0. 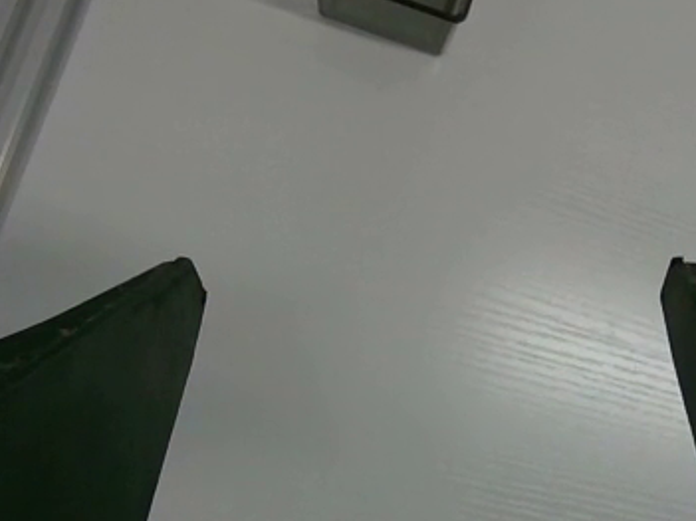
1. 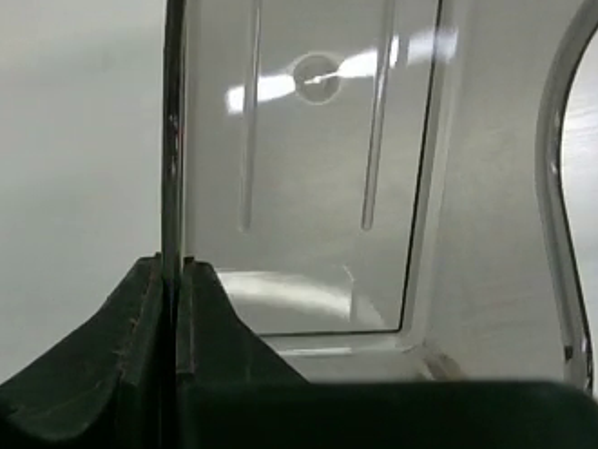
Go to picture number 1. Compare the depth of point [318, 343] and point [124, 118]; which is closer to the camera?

Going with point [318, 343].

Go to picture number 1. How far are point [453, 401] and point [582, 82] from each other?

I get 49.6 centimeters.

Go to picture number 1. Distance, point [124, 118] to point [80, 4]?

roughly 8.2 centimeters

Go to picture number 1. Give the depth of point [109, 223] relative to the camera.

Depth: 45.9 centimeters.

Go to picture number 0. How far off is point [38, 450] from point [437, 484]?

Around 32.6 centimeters, point to point.

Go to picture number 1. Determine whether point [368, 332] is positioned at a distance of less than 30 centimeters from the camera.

Yes

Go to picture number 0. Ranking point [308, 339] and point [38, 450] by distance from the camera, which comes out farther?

Point [308, 339] is further away.

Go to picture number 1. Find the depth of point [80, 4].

The depth is 45.1 centimeters.

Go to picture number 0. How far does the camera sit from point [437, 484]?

40.3 centimeters from the camera.

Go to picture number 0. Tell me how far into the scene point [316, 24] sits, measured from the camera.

Somewhere near 41.9 centimeters.

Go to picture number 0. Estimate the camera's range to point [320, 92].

The camera is 41.7 centimeters from point [320, 92].

